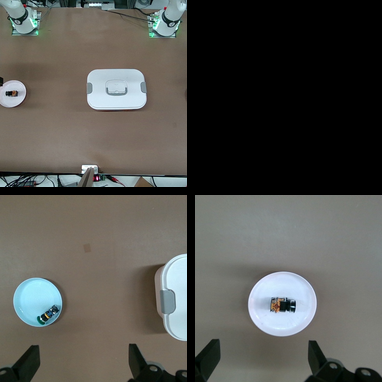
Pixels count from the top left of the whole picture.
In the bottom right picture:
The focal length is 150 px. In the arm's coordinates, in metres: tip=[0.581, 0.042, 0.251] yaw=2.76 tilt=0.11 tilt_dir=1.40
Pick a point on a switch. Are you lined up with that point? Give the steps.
Switch: pixel (282, 305)
Spot straight below the gripper: (268, 290)
Gap right in the picture ≈ 0.036 m
Gap up in the picture ≈ -0.036 m
Picture right, in the arm's axes = (cos(yaw), sin(yaw)) = (cos(2.76), sin(2.76)) = (-0.928, 0.372)
Picture up, in the arm's axes = (-sin(yaw), cos(yaw)) = (-0.372, -0.928)
Move = gap right × picture right + gap up × picture up = 0.036 × (-0.928, 0.372) + (-0.036) × (-0.372, -0.928) = (-0.020, 0.047) m
New position = tip + move = (0.581, 0.042) + (-0.020, 0.047) = (0.561, 0.089) m
Length of the move = √((-0.020)² + 0.047²) = 0.051 m
Lined up (within 0.02 m)? 0.051 ≥ 0.02, so no
